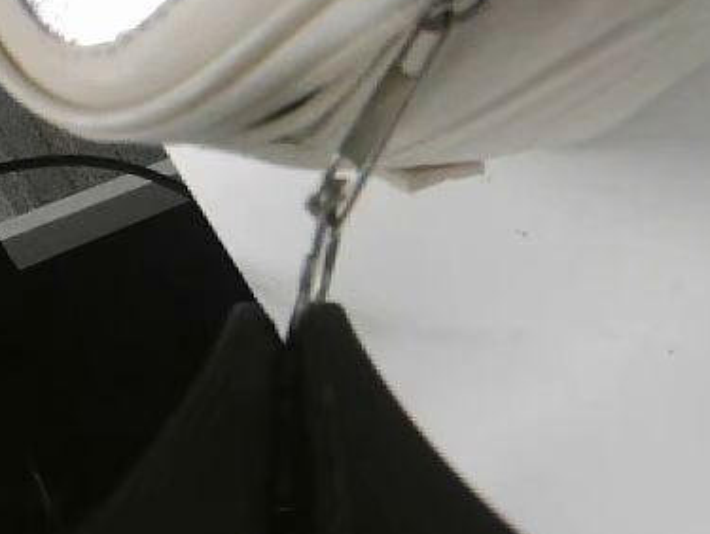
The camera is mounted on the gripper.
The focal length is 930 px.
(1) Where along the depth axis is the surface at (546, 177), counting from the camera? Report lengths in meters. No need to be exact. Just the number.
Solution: 0.23
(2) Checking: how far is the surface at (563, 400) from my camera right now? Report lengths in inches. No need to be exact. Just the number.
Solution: 9
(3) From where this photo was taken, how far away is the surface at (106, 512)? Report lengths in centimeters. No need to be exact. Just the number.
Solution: 8
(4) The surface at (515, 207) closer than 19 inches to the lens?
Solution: yes
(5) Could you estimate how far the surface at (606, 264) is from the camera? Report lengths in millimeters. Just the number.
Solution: 228
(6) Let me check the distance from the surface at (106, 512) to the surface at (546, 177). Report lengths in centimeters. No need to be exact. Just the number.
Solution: 18
